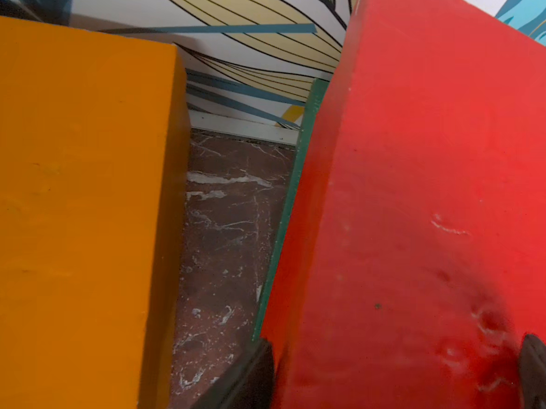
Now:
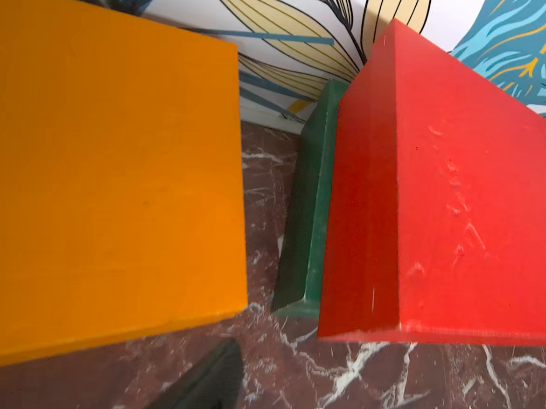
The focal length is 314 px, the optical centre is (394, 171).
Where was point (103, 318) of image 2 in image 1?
out of view
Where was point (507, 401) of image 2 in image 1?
out of view
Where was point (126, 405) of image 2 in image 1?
out of view
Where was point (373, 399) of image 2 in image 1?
out of view
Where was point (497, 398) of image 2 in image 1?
out of view
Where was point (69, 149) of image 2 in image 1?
out of view
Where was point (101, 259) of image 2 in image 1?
out of view
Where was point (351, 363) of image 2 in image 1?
out of view
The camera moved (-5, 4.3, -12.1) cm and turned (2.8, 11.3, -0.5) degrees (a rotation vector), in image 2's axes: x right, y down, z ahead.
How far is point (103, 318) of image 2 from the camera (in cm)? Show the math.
Match in image 1: out of view, so can't triangulate
Depth ≈ 19.8 cm
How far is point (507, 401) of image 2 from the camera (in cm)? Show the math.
Match in image 1: out of view, so can't triangulate
Depth ≈ 50.0 cm
